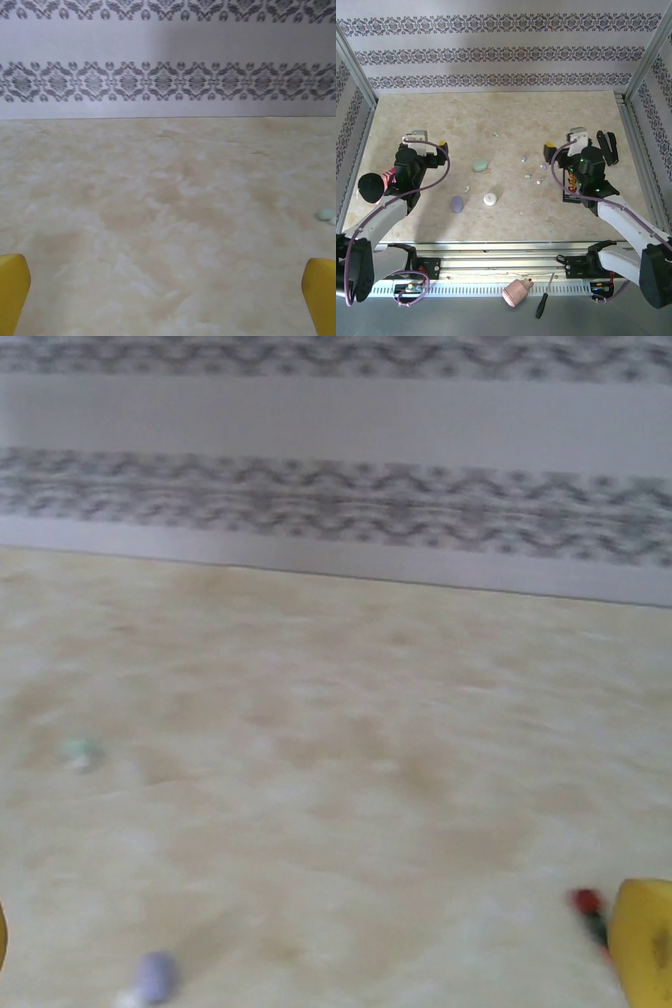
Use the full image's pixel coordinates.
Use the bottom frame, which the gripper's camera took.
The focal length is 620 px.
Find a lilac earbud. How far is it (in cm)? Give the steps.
Position in the image: (155, 977)
Endpoints: (136, 977), (169, 998)
Size in the image = √((169 - 136)² + (998 - 977)²) = 39 px
Actual size ≈ 1.8 cm
Depth = focal length × actual size / size in the image = 620 × 1.8 / 39 = 28.6 cm
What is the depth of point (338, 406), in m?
0.469
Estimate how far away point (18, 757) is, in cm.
40.7
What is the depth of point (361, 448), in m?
0.485
